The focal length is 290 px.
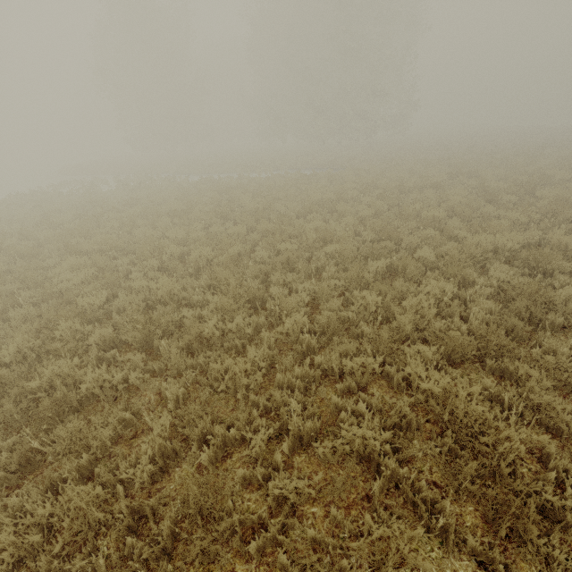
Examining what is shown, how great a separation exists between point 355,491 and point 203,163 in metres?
32.8

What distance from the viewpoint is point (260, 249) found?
8594 mm

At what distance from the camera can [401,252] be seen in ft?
25.2

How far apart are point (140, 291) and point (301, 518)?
5.34m

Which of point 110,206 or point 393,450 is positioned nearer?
point 393,450

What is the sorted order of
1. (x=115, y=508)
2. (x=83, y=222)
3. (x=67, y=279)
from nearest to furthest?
(x=115, y=508)
(x=67, y=279)
(x=83, y=222)

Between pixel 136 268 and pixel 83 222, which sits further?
pixel 83 222

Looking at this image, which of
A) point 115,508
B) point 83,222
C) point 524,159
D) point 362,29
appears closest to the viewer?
point 115,508

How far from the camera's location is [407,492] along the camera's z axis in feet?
9.55

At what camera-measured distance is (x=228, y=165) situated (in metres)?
27.0

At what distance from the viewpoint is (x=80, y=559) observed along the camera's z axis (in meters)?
2.55

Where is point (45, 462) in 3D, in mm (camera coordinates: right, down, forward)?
(-3027, 2218, 3594)

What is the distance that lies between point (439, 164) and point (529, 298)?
56.0 ft

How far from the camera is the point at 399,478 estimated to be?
3064mm

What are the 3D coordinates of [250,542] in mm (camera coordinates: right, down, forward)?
(-340, 2478, 2758)

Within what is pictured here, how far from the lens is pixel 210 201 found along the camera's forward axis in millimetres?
13305

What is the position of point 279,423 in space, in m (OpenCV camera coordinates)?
(-0.08, 1.71, 3.56)

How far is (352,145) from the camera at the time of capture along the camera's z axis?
3466 centimetres

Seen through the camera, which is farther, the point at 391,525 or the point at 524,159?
the point at 524,159

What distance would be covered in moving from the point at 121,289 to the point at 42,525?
492 cm
